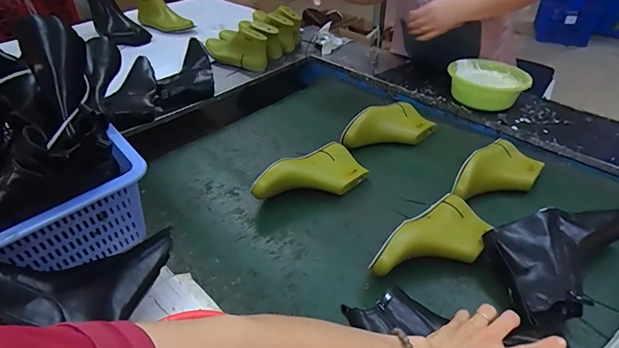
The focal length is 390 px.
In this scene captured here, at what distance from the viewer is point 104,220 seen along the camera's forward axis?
54.7cm

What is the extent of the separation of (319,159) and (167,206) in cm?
31.2

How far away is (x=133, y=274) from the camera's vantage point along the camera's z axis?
0.483m

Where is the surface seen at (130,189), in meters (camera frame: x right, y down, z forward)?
(-0.250, 0.022, 0.545)

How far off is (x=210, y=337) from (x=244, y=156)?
629mm

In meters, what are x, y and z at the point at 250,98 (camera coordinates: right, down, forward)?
(-0.172, -0.220, 1.136)

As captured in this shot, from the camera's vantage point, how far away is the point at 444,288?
597 mm

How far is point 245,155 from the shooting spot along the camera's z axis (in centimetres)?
89.3

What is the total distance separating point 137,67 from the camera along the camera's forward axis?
100.8 cm

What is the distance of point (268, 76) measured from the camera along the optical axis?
1.171m

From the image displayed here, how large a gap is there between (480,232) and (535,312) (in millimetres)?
148

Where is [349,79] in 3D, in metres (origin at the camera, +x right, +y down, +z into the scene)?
(0.122, -0.289, 1.200)

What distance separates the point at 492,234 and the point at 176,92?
791mm

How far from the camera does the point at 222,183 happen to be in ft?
2.681

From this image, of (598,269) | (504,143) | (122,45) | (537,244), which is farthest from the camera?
(122,45)

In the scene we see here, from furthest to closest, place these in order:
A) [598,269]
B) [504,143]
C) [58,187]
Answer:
[504,143] → [598,269] → [58,187]

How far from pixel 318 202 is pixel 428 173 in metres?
0.259

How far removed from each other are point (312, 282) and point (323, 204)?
0.579 ft

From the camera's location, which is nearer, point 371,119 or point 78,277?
point 78,277

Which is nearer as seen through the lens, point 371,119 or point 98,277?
point 98,277

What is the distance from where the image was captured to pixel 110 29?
4.308 feet

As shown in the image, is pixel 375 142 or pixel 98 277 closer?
pixel 98 277

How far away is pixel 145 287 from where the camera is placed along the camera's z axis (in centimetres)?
48.8
